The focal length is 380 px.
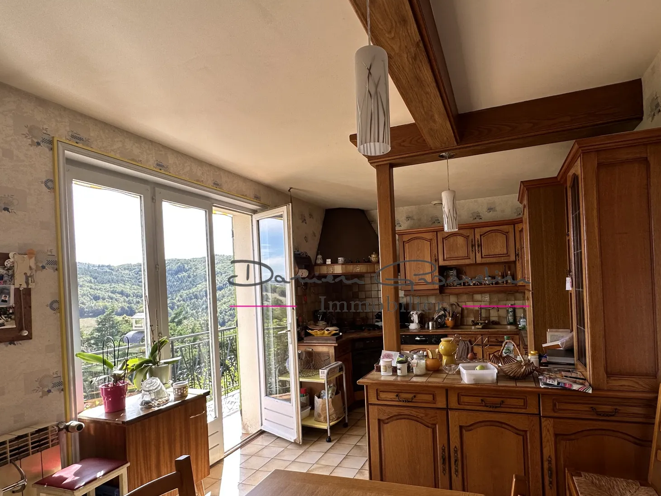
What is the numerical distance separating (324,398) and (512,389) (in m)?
2.17

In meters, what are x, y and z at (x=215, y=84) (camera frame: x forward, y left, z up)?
(2.14, 0.57, 0.82)

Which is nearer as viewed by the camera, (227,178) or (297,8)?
(297,8)

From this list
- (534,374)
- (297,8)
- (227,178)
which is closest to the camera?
(297,8)

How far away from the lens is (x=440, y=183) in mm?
4112

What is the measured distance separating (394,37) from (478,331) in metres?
3.68

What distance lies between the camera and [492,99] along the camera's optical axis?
7.59 ft

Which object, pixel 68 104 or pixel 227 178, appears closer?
pixel 68 104

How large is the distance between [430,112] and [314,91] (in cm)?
65

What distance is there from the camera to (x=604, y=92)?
2105 millimetres

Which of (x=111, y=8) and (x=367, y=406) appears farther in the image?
(x=367, y=406)

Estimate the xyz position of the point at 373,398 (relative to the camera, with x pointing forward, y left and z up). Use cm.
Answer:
(229, -28, -95)

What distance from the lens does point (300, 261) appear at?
4.53m

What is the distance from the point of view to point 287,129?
108 inches

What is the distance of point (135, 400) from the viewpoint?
251 centimetres

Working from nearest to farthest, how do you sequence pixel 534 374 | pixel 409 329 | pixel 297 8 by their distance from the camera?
pixel 297 8 → pixel 534 374 → pixel 409 329

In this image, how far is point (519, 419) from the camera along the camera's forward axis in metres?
1.91

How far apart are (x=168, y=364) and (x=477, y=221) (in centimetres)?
380

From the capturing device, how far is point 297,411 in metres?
3.49

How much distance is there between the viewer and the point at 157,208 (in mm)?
3060

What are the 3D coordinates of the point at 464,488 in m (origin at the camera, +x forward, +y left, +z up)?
(2.00, -0.78, -1.40)

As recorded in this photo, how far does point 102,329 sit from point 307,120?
6.15 ft

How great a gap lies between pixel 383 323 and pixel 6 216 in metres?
2.16
